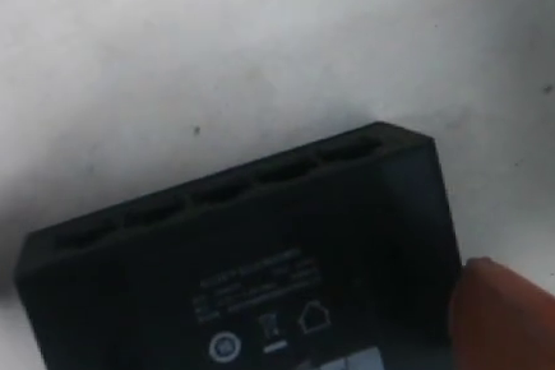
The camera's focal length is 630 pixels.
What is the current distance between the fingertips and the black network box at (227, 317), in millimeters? 5 millimeters
